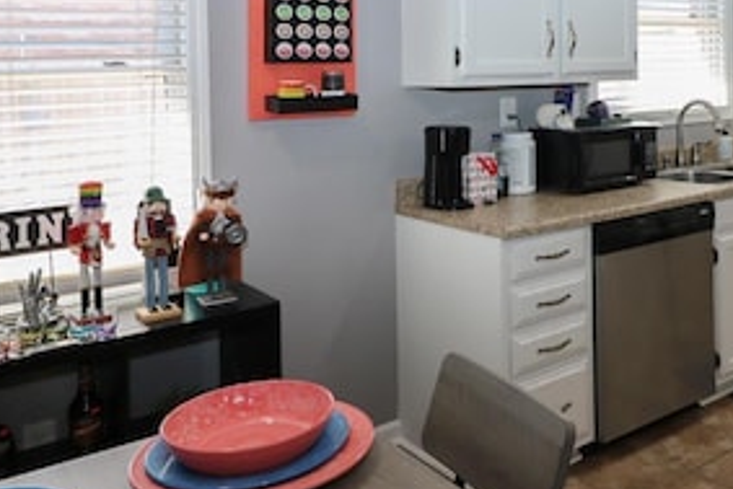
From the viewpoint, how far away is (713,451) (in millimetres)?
3175

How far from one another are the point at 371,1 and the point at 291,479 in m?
2.35

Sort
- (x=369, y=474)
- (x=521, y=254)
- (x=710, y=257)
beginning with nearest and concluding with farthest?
(x=369, y=474)
(x=521, y=254)
(x=710, y=257)

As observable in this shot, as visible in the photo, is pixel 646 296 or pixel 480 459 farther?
pixel 646 296

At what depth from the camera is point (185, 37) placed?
3042 mm

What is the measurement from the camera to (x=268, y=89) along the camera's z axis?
3.17m

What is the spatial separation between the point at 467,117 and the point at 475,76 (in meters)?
0.44

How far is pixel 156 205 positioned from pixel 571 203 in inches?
58.5

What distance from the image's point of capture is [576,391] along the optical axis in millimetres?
3112

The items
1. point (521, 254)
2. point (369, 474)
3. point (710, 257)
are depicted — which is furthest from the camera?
point (710, 257)

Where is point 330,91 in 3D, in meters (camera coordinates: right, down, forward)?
(-0.12, -0.57, 3.26)

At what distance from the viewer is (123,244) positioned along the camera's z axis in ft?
10.1

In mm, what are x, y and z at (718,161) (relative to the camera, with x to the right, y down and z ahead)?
(1899, -444, 4410)

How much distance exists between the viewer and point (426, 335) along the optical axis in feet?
10.9

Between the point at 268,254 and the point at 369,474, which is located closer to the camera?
the point at 369,474

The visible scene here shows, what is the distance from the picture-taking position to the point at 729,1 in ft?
14.0

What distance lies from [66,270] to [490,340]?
4.51 ft

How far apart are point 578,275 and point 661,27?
1808mm

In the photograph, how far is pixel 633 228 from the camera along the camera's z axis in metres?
3.17

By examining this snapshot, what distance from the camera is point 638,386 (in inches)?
128

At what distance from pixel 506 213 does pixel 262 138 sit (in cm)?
91

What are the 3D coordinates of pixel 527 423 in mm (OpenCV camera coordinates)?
(280, 308, 1491)

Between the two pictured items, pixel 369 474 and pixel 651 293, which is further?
pixel 651 293
